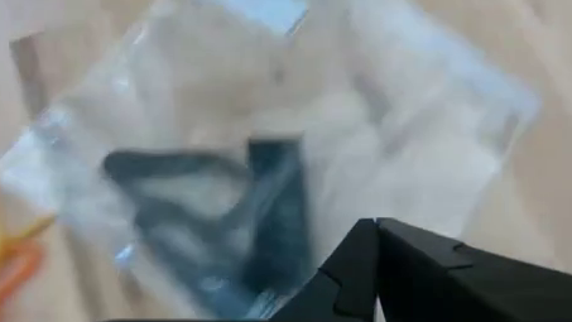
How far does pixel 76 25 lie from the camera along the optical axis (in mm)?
195

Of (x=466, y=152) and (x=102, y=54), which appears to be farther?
(x=102, y=54)

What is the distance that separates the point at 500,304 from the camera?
1.81 inches

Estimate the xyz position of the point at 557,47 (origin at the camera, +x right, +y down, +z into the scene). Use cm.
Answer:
(12.8, -5.4, 17.9)

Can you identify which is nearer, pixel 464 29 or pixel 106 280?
pixel 106 280

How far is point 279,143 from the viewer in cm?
17.4

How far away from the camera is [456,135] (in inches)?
6.70

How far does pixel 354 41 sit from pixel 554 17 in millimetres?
100

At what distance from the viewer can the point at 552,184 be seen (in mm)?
162

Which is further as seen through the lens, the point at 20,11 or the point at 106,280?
the point at 20,11

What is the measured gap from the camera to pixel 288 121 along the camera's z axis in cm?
17.6

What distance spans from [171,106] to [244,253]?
0.230 ft

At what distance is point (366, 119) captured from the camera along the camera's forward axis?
0.17m

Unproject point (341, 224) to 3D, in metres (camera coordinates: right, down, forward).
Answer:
(0.023, 0.025, 0.163)

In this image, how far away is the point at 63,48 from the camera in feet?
0.63

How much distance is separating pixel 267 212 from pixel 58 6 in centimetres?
13.5

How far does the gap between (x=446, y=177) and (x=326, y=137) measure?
2.10 inches

